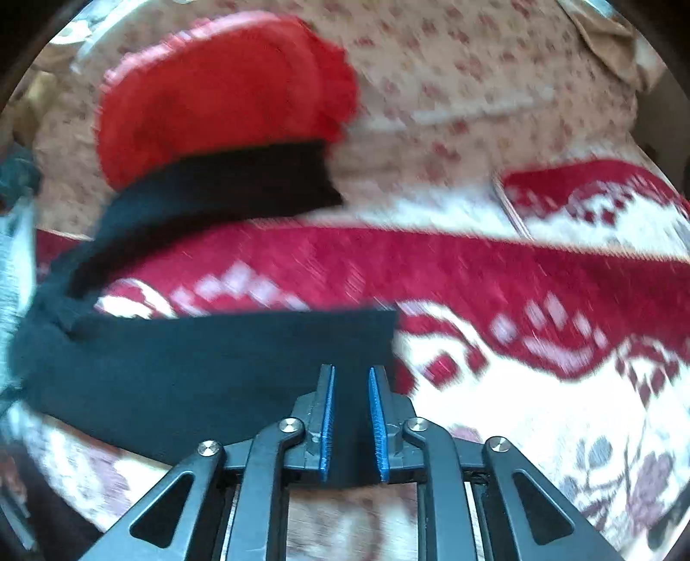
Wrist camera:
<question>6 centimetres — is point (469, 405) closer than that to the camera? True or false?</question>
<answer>False.</answer>
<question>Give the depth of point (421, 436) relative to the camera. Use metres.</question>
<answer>0.07 metres.</answer>
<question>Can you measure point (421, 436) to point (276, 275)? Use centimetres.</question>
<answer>17 centimetres.</answer>
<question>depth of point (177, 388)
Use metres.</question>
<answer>0.15 metres.</answer>
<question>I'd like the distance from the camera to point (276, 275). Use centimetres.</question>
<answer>21 centimetres.</answer>
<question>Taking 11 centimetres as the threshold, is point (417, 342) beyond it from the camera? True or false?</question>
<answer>True.</answer>
